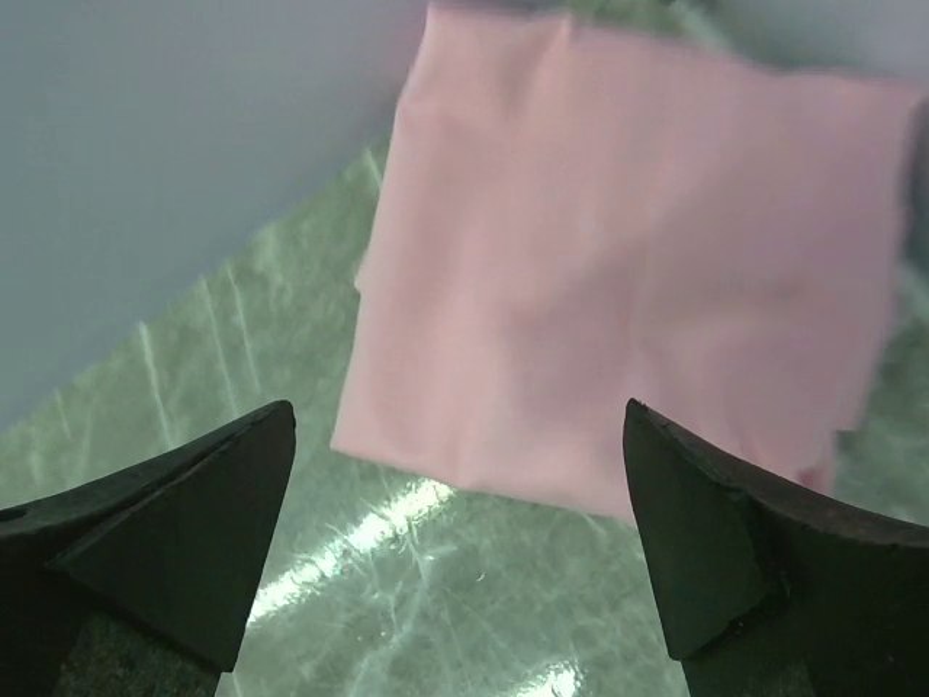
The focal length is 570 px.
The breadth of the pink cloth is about 0.23 m.
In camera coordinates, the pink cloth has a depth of 0.25 m.
